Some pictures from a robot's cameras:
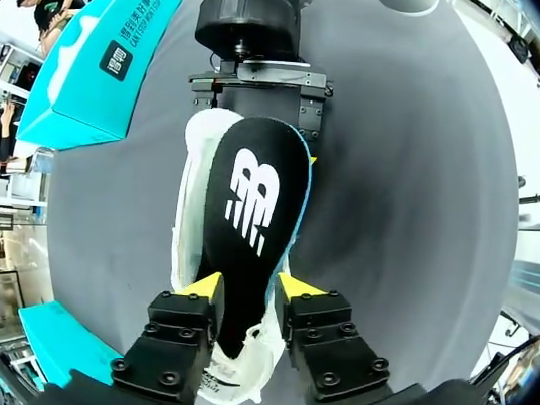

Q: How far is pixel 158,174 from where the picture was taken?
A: Roughly 0.247m from the viewpoint.
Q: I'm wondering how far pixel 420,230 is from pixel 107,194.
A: Estimated: 0.433m.
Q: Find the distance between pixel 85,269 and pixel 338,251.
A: Roughly 0.419m.
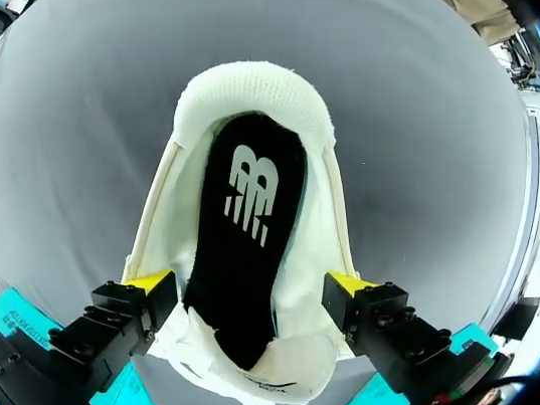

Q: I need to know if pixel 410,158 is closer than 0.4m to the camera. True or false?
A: true
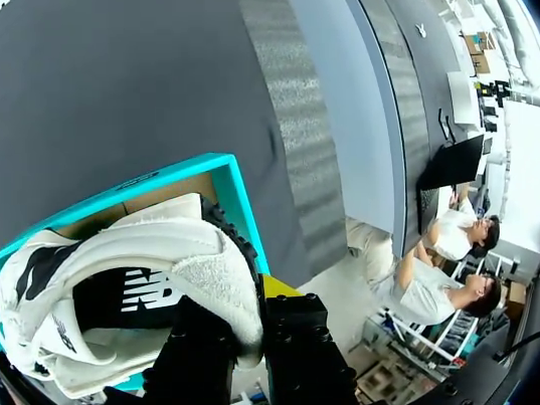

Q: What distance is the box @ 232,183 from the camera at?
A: 0.207m.
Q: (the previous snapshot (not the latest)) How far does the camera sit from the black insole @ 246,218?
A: Its depth is about 0.127m.
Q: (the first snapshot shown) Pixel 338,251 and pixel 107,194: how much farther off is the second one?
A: Around 0.054m, I think.
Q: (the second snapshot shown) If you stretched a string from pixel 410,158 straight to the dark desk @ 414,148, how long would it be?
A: Estimated: 0.012m.
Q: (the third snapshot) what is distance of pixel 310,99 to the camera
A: Somewhere near 0.374m.
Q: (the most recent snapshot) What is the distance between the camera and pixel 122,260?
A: It's about 0.074m away.
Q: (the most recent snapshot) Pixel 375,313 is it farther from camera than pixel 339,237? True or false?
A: true
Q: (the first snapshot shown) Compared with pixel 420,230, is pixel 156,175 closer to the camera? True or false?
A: false
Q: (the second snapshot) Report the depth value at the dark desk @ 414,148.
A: 0.174m from the camera.
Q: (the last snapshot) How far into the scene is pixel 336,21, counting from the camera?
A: It's roughly 0.509m from the lens.
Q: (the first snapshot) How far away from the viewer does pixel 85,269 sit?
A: Its depth is about 0.268m.
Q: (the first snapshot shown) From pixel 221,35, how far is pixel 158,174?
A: Roughly 0.197m.
